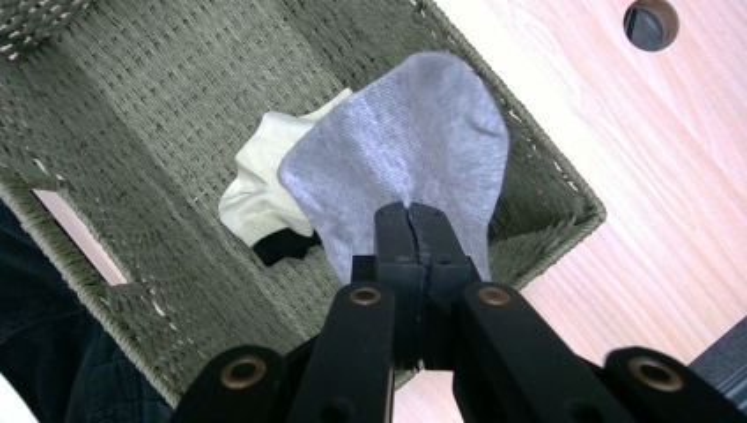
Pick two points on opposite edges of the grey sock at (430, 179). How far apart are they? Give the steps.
Real size ≈ 8.7 cm
Edge pixels: (325, 244), (507, 133)
Size in pixels = sqrt((507 - 325)^2 + (244 - 133)^2) = 213 px
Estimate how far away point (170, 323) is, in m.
0.259
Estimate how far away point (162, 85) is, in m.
0.330
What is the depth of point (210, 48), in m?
0.332
